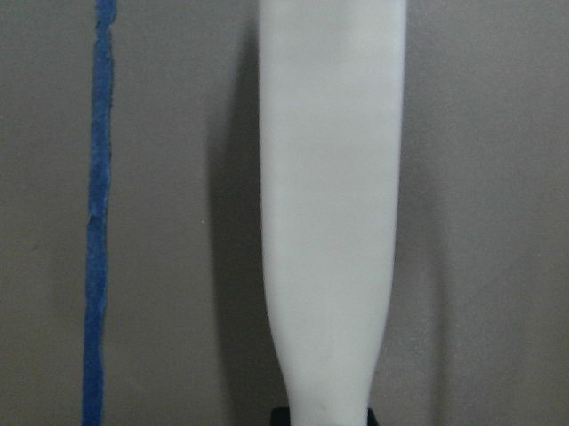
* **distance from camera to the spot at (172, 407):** 7.5 in
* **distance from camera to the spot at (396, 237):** 7.5 in
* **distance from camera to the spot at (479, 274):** 7.5 in
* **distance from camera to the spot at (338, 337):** 4.2 in
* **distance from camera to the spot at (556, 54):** 7.4 in
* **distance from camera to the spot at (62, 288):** 7.5 in
